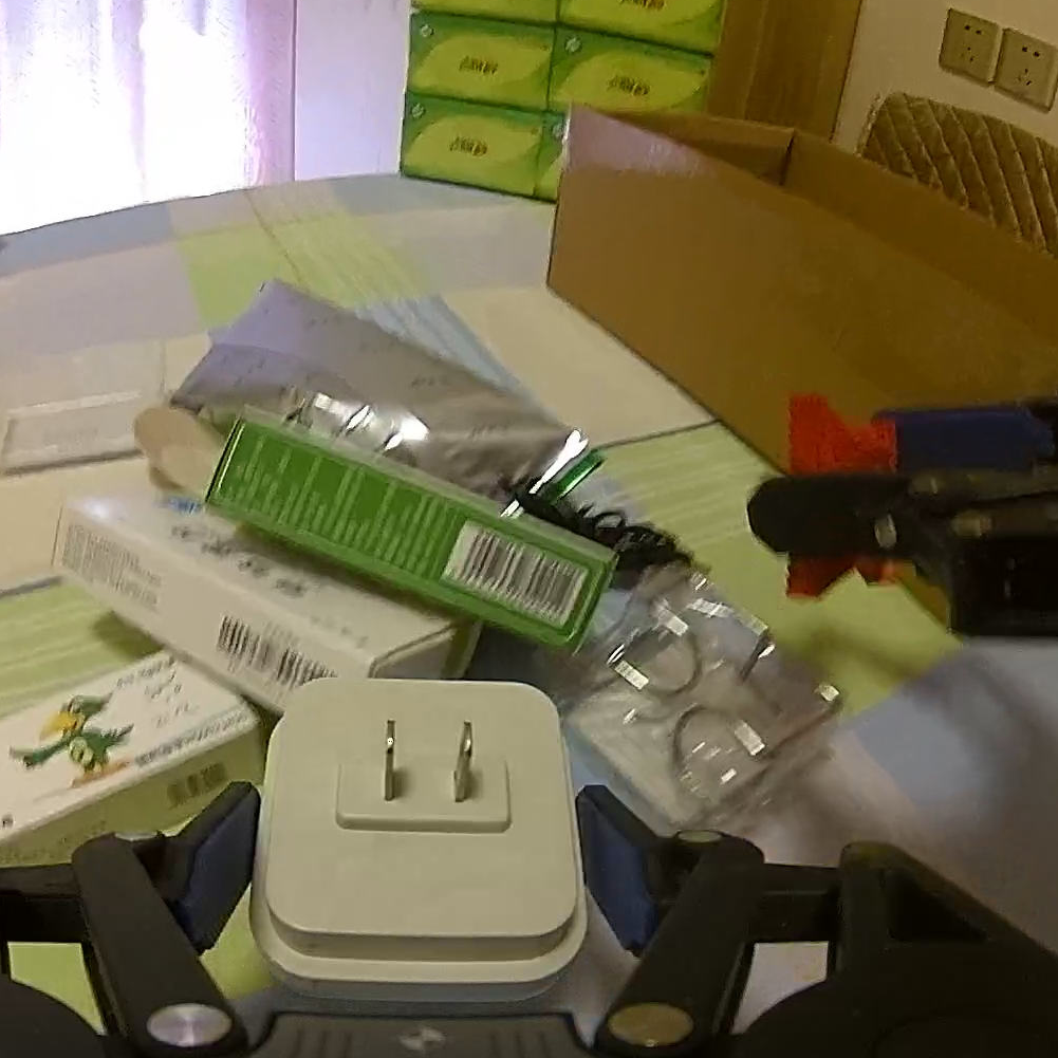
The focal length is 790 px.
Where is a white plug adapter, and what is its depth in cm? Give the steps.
Location: (418, 832)
Endpoints: (258, 837), (578, 844)
Size in pixels = √((578 − 258)² + (844 − 837)²) = 320 px
Physical size ≈ 5.4 cm
Distance from the camera = focal length × physical size ÷ size in pixels = 790 × 5.4 ÷ 320 = 13.3 cm
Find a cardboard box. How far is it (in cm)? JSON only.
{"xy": [465, 59], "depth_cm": 55.8}
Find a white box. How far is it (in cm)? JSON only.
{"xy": [130, 752], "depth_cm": 19.4}
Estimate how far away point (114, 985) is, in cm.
6.5
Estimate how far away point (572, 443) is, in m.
0.28
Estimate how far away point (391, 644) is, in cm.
20.0
